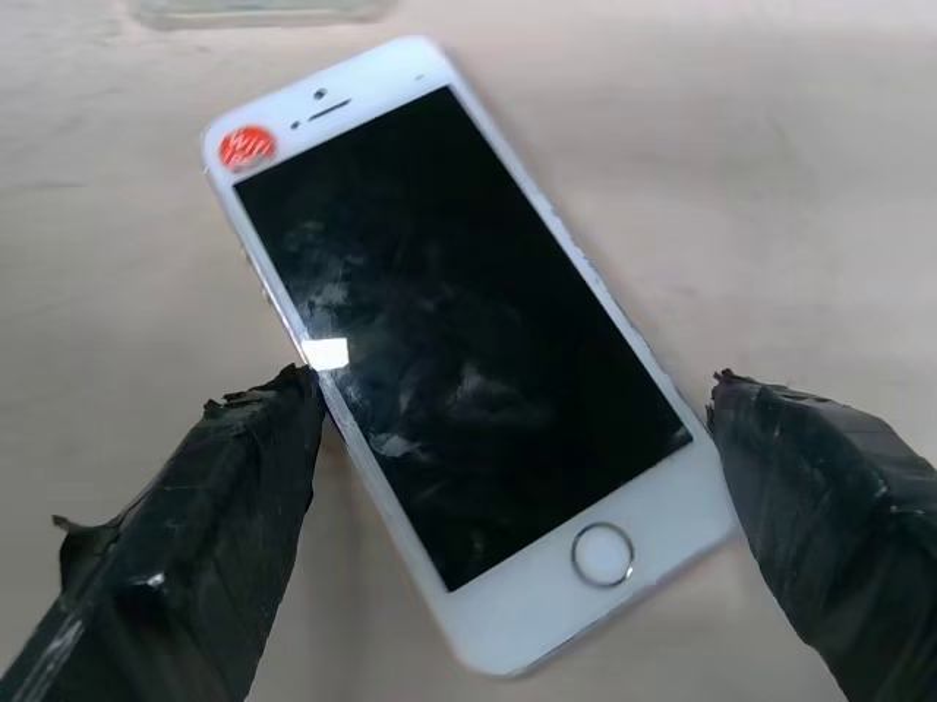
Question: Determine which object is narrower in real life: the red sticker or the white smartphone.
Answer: red sticker

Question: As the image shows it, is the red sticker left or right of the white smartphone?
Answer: left

